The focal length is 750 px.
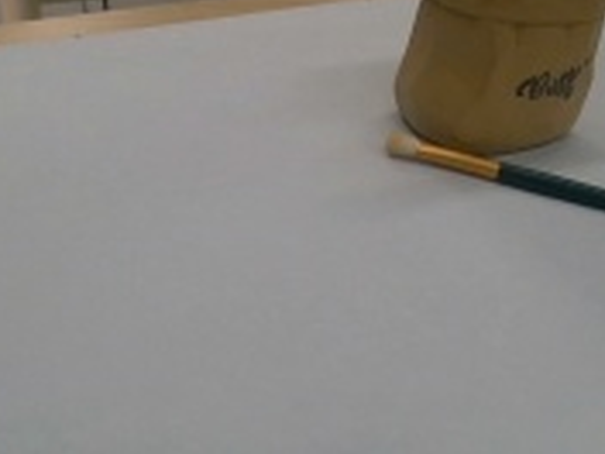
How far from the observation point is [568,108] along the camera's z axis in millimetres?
330

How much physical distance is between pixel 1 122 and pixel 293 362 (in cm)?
19.4

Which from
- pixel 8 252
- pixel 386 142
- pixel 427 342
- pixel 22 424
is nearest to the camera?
pixel 22 424

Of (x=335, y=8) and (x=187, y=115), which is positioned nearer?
(x=187, y=115)

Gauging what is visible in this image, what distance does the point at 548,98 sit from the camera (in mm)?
318

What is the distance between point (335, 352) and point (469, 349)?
0.04m

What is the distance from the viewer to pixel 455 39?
0.31 metres

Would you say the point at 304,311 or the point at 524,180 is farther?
the point at 524,180

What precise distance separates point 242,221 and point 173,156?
56 mm

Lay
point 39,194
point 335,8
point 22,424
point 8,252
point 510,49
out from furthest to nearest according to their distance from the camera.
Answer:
point 335,8 > point 510,49 > point 39,194 > point 8,252 > point 22,424

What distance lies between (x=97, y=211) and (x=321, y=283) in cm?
8.9

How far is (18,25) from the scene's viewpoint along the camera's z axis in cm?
48.9

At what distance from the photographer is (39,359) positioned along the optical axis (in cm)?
20.9

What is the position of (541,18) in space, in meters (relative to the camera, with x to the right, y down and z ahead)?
(0.092, -0.081, 0.297)

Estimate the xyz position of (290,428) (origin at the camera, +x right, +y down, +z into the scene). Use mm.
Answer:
(-4, 53, 197)

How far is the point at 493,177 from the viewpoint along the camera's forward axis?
310 millimetres

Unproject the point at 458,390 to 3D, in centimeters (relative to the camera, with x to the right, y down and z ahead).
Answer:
(4.3, 4.5, 21.3)

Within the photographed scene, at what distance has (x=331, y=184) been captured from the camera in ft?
0.99

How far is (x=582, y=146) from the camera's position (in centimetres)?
34.4

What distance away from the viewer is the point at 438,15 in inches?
12.35

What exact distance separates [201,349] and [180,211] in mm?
74

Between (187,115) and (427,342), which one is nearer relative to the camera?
(427,342)

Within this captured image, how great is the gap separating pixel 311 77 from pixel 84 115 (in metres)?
0.12
